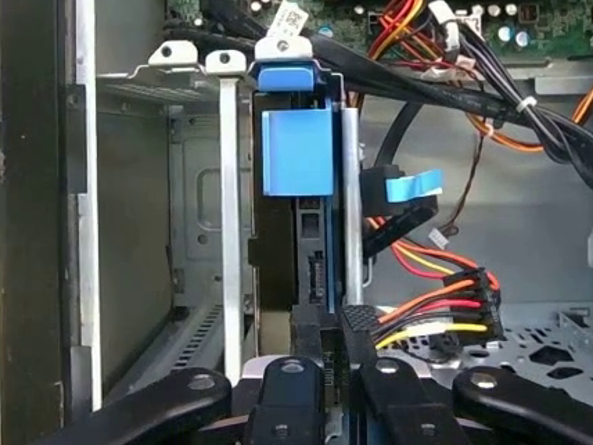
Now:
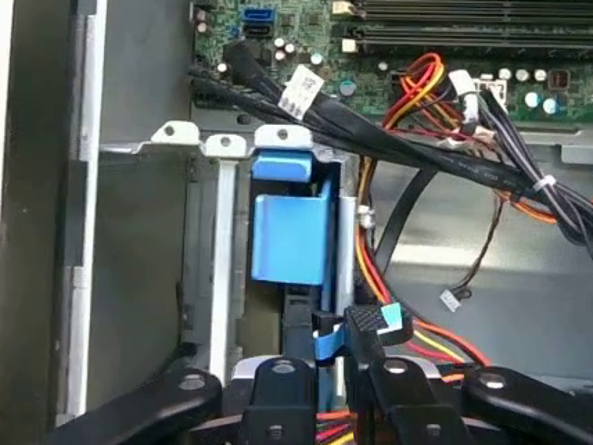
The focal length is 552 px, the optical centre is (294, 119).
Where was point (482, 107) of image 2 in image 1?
[461, 38]
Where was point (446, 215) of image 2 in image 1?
[428, 157]
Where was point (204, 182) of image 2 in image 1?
[185, 142]
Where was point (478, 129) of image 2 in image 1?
[460, 58]
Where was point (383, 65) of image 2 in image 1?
[359, 9]
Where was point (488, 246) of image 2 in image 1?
[471, 183]
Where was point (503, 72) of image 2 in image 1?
[476, 8]
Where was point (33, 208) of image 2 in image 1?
[32, 135]
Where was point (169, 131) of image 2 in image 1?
[166, 51]
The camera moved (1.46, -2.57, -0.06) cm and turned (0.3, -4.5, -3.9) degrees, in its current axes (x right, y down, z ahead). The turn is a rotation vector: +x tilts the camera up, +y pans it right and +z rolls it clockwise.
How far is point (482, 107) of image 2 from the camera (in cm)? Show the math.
Same point in image 1: (461, 38)
Lens distortion: small
Without the rotation = (461, 38) rotated by (-0.3, 4.5, 3.9) degrees = (515, 52)
Disparity in y = 52 - 107 = -55 px
Pixels from centre = 52 - 119 = -67 px
Depth = (focal length × move down - pixels from centre × move ahead) / disparity = (552 × (-2.57) - (-67) × (-0.06)) / (-55) = (-1418.64 - 4.02) / (-55) = -1422.66 / (-55) = 25.9 cm
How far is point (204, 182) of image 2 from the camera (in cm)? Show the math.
Same point in image 1: (185, 142)
Lens distortion: small
Without the rotation = (185, 142) rotated by (-0.3, 4.5, 3.9) degrees = (228, 139)
Disparity in y = 139 - 182 = -43 px
Pixels from centre = 139 - 119 = 20 px
Depth = (focal length × move down - pixels from centre × move ahead) / disparity = (552 × (-2.57) - 20 × (-0.06)) / (-43) = (-1418.64 - (-1.2)) / (-43) = -1417.44 / (-43) = 33.0 cm
